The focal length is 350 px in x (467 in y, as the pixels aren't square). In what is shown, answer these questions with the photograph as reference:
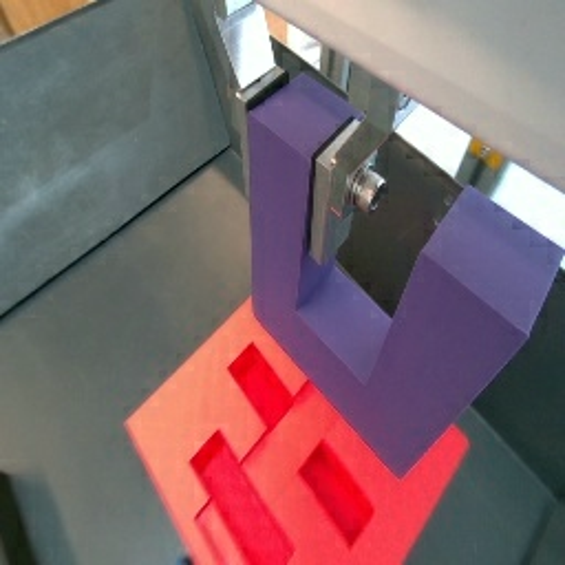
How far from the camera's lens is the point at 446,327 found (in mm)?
100

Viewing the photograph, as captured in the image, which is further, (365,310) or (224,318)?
(224,318)

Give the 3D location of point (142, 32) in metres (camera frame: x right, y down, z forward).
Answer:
(-0.192, -0.269, 0.489)

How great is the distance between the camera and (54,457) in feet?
1.180

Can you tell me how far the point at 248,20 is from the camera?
119 mm

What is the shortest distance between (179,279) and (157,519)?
214 mm

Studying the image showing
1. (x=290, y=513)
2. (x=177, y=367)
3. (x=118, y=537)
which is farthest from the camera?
(x=177, y=367)

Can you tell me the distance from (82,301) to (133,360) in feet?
0.329

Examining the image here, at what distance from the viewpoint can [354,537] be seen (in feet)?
1.035

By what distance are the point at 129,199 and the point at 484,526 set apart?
0.517m

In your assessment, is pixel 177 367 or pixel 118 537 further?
pixel 177 367

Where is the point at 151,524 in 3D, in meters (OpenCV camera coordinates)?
(-0.123, 0.178, 0.335)

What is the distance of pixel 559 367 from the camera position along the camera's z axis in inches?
12.15

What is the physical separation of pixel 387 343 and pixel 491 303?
0.135ft

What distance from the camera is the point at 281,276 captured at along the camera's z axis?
15.7 cm

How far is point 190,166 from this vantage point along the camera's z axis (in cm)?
52.9

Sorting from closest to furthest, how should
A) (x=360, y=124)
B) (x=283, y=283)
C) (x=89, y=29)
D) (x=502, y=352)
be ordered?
(x=502, y=352), (x=360, y=124), (x=283, y=283), (x=89, y=29)

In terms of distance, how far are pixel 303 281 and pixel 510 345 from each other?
8.2 cm

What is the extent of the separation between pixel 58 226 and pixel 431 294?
0.485m

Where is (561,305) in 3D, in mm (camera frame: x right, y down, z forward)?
(244, 15, 292)

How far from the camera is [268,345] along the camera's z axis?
0.358 m

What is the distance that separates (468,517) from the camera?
339 mm

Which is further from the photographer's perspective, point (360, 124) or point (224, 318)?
point (224, 318)
